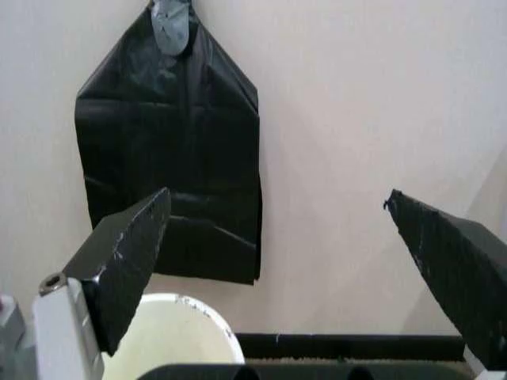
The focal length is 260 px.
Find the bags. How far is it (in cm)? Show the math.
Pixel: (170, 158)
Edges: (78, 146), (258, 140)
Size in pixels = √((258 − 78)² + (146 − 140)²) = 180 px
Actual size ≈ 30.0 cm
Distance = focal length × actual size ÷ size in pixels = 260 × 30.0 ÷ 180 = 43.3 cm
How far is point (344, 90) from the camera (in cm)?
45.9
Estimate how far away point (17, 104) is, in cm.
49.1
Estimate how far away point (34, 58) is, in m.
0.467
